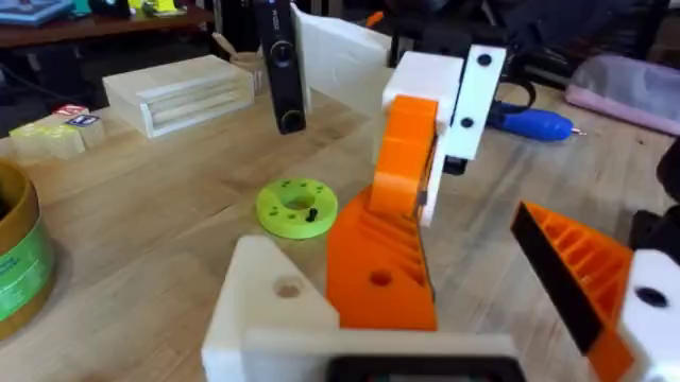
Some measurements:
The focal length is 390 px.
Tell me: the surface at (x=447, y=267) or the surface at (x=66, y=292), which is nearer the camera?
surface at (x=66, y=292)
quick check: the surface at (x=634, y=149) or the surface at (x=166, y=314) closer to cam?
surface at (x=166, y=314)
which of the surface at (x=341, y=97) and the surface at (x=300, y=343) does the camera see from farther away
surface at (x=341, y=97)
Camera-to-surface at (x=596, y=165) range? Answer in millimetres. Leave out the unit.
588
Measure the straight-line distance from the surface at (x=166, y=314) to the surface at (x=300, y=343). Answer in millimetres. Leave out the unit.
284
